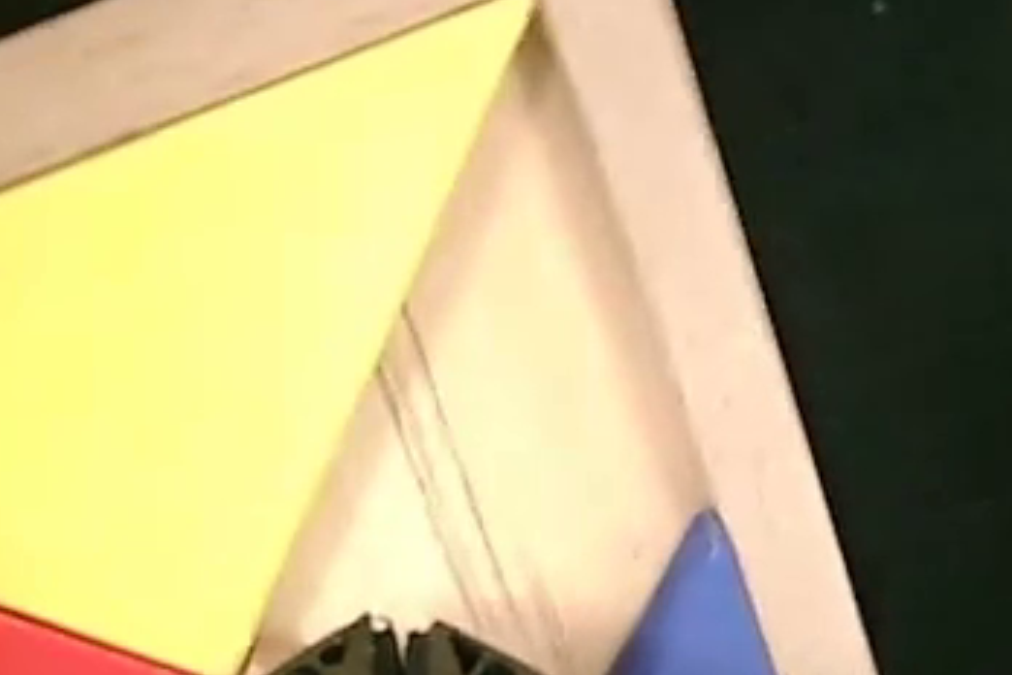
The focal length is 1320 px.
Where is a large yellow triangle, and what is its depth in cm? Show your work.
Pixel: (59, 397)
Opposite edges: (43, 176), (234, 670)
Size in the image = sqrt((234 - 43)^2 + (670 - 176)^2) = 530 px
Actual size: about 4.8 cm
Distance from the camera = focal length * actual size / size in the image = 1320 * 4.8 / 530 = 12.0 cm
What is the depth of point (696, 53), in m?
0.119
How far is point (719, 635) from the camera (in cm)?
13.3
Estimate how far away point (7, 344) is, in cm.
11.4
